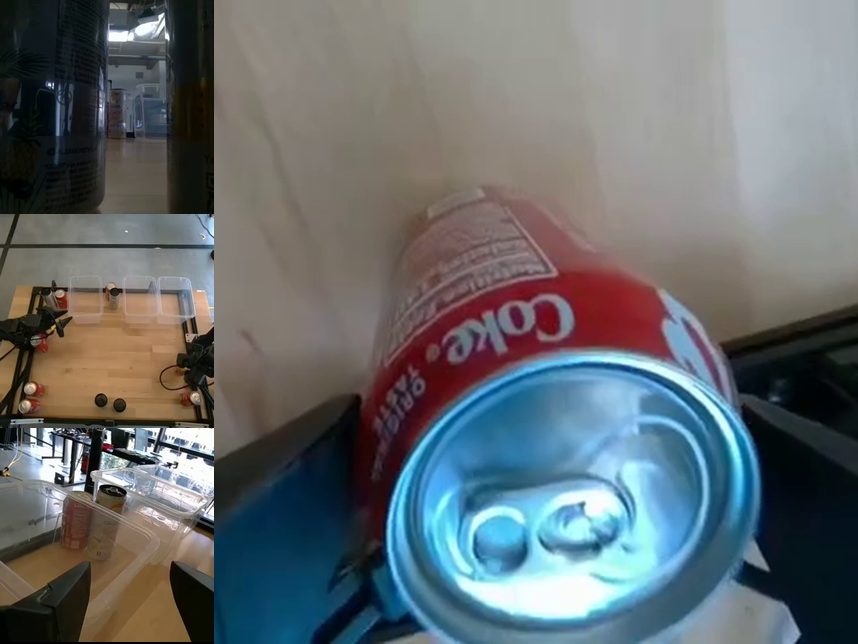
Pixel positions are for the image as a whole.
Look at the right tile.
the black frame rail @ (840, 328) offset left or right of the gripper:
10.6 centimeters to the right
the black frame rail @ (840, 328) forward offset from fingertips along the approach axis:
8.9 centimeters
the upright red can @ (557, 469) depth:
8.2 centimeters
